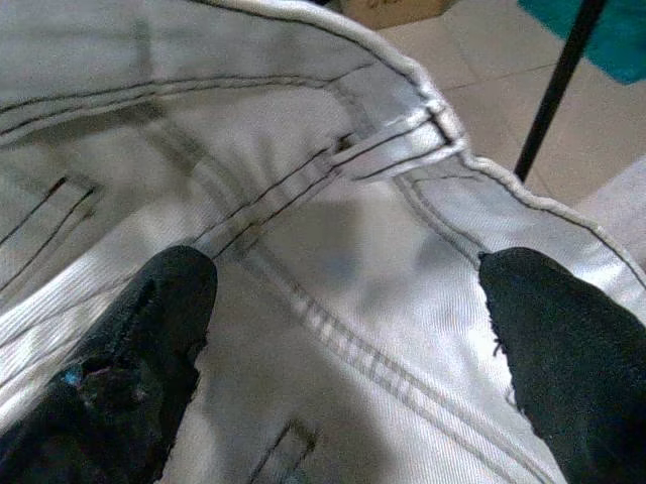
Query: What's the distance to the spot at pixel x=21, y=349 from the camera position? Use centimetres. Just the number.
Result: 8.5
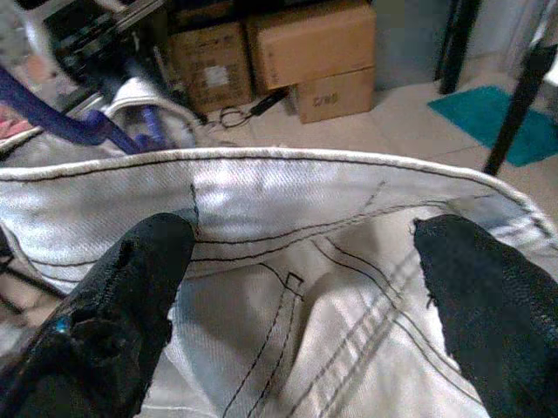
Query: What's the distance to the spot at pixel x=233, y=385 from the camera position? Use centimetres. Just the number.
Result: 10.4
